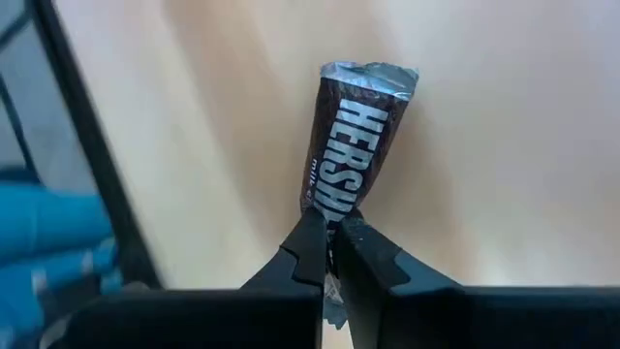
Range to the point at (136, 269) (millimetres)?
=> Roughly 152 millimetres.
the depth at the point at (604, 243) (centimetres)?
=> Roughly 8.6 centimetres.
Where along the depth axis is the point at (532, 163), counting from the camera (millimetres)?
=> Roughly 90 millimetres.
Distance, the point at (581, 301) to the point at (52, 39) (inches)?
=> Roughly 8.5 inches.
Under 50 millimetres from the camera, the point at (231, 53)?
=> Nope.
